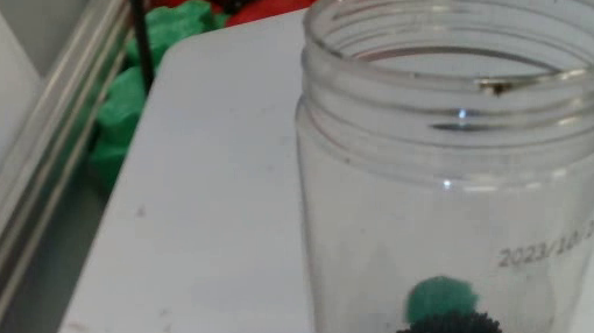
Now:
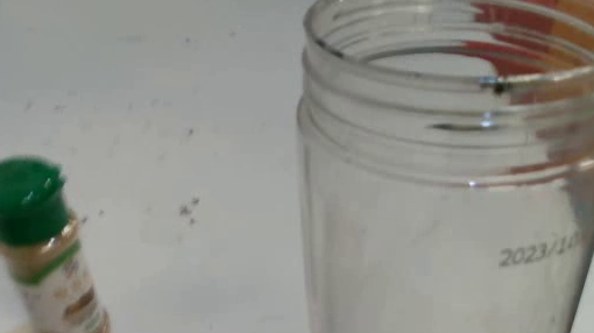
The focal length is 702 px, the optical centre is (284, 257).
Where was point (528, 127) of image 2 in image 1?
moved
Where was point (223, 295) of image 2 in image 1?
out of view
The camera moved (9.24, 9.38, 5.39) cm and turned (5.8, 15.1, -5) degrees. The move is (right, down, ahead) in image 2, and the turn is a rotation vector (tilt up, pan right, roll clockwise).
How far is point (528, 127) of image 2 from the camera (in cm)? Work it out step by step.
In image 1: it moved, so can't triangulate
Depth by eye ≈ 10.7 cm
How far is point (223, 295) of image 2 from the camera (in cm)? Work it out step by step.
In image 1: out of view, so can't triangulate
Depth by eye ≈ 38.3 cm
